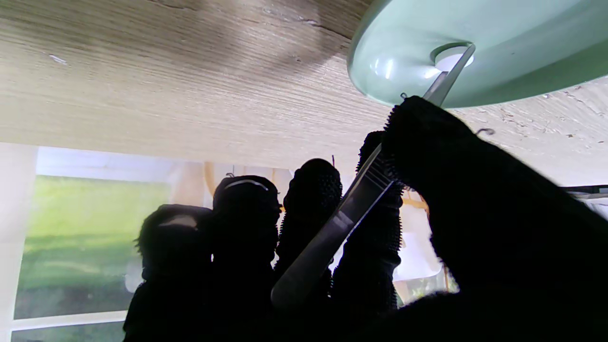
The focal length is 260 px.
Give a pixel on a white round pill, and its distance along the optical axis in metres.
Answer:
(449, 57), 0.105 metres

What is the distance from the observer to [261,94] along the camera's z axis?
0.161 metres

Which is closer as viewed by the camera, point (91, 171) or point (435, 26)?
point (435, 26)

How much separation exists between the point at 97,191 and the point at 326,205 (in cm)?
37.9

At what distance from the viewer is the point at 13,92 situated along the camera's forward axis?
0.529 ft

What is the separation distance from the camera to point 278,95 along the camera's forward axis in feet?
0.533

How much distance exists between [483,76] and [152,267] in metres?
0.152

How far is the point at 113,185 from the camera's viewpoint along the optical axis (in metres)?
0.362

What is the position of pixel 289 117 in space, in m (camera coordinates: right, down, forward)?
(-0.004, -0.043, 0.200)

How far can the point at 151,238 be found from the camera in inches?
3.19

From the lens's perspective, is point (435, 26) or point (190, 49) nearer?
point (435, 26)

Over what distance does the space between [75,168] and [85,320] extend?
196 millimetres

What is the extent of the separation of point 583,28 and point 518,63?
0.82 inches

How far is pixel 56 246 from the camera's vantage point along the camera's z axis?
32.3cm

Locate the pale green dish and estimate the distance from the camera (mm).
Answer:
(475, 47), 102 mm

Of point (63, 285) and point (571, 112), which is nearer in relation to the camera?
point (571, 112)

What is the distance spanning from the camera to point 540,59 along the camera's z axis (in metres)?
0.103

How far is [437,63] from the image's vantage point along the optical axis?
10.8 centimetres

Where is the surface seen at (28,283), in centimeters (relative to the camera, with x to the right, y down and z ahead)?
(-32.0, 13.4, 30.6)
